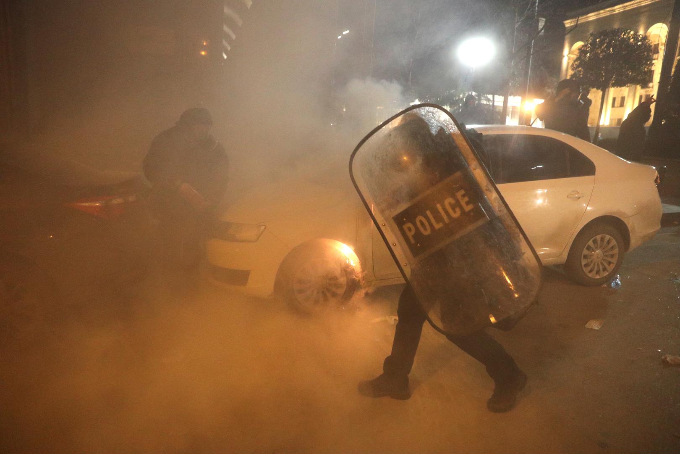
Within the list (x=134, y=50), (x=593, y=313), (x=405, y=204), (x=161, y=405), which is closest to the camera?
(x=405, y=204)

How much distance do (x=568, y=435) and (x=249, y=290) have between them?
7.61 feet

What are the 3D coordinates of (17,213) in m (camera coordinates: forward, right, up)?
(3.24, -2.21, 0.09)

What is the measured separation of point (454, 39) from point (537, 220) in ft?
47.7

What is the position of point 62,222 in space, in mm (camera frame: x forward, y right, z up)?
(3381, -1986, 32)

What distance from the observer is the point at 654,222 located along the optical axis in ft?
15.5

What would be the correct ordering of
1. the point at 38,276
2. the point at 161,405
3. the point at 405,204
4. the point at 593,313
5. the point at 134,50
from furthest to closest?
the point at 134,50 > the point at 593,313 > the point at 38,276 > the point at 161,405 > the point at 405,204

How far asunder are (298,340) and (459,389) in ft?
3.98

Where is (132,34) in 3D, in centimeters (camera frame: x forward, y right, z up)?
(791, -347, 322)

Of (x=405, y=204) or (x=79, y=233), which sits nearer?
(x=405, y=204)

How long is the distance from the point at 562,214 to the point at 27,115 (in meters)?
8.24

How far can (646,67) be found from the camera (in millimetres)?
22203

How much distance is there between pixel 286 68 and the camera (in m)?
8.59

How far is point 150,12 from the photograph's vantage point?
785 cm

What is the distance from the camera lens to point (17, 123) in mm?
7777

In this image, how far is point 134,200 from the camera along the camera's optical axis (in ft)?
12.4

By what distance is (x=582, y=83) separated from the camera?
22.2 metres

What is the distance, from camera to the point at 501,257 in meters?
2.21

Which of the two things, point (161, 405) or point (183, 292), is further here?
point (183, 292)

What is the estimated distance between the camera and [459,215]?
2178 millimetres

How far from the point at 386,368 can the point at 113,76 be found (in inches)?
298

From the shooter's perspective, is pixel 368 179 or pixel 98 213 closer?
pixel 368 179

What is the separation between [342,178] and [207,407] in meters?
2.26
